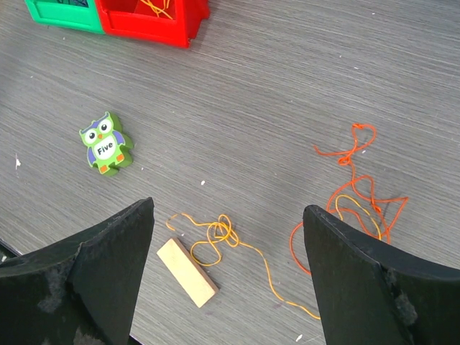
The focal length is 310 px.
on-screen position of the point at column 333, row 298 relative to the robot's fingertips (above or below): Below
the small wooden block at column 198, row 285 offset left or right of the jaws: 3 centimetres to the left
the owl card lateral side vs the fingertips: Left
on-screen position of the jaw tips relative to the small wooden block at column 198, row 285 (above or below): Above
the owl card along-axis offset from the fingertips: 18 centimetres
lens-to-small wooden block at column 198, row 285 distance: 32 centimetres
